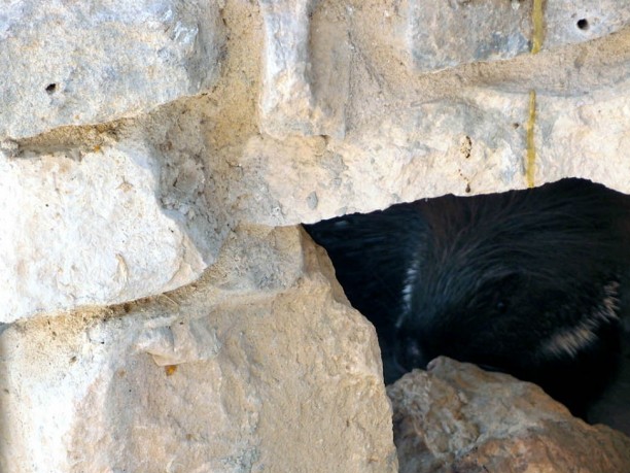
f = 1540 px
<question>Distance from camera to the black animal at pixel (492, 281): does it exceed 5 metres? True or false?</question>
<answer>False.</answer>
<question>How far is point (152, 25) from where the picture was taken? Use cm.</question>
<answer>119.2 centimetres.</answer>
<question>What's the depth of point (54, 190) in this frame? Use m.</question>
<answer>1.227 metres.</answer>
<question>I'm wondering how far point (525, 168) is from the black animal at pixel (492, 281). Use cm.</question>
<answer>80.4 centimetres.</answer>
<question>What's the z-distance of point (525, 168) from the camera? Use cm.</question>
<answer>128.7 centimetres.</answer>
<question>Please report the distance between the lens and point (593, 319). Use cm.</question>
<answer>215.6 centimetres.</answer>
